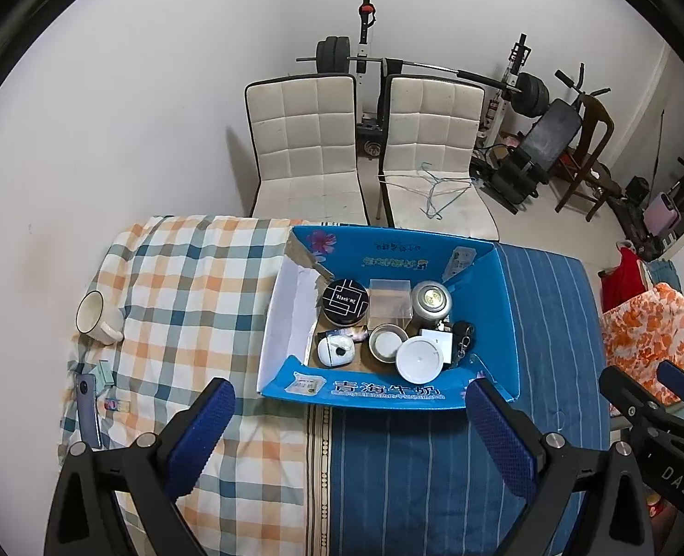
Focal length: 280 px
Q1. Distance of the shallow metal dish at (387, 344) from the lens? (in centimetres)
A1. 41.5 centimetres.

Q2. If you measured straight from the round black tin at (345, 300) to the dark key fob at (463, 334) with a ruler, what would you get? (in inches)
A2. 7.6 inches.

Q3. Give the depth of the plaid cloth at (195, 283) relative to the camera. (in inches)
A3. 19.3 inches.

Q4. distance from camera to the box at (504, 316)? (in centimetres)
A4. 35.4 centimetres.

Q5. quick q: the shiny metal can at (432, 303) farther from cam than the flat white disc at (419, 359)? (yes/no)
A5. Yes.

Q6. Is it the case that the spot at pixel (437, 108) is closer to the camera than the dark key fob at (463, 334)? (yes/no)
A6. No.

